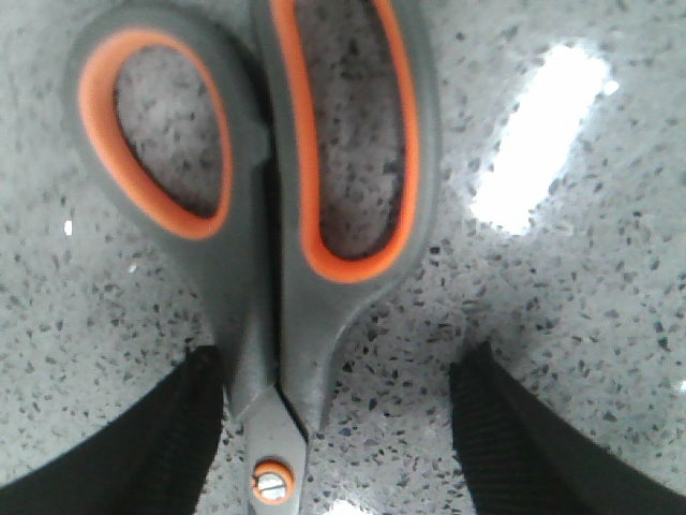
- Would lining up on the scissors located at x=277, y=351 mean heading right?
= No
